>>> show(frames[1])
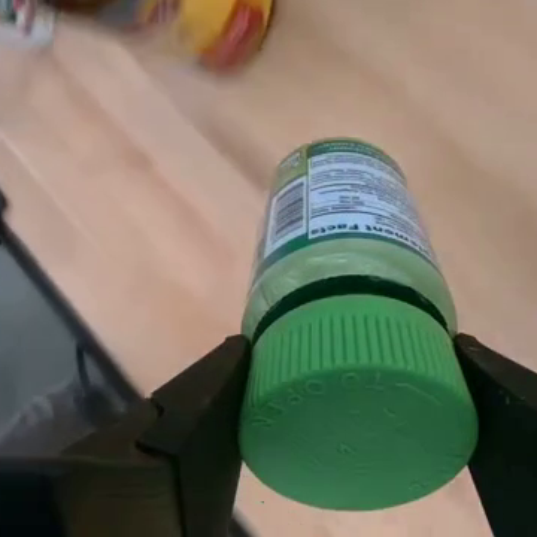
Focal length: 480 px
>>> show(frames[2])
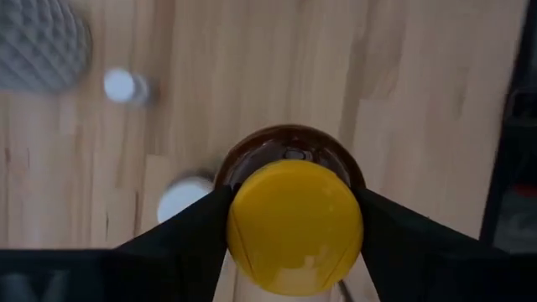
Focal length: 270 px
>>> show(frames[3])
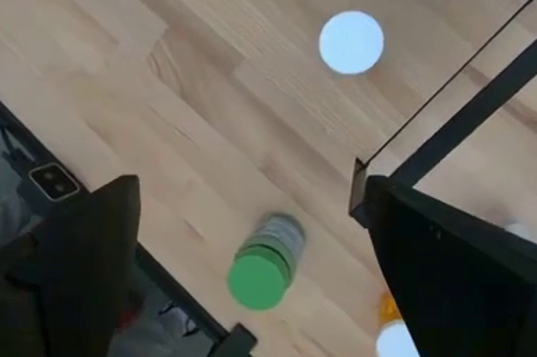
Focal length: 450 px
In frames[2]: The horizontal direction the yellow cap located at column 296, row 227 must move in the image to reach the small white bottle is left.
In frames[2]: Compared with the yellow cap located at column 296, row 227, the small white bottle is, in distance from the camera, farther.
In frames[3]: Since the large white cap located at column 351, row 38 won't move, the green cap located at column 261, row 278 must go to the right in the image to meet it.
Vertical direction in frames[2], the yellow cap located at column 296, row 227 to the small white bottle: up.
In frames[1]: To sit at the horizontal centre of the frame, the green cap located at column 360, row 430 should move left.
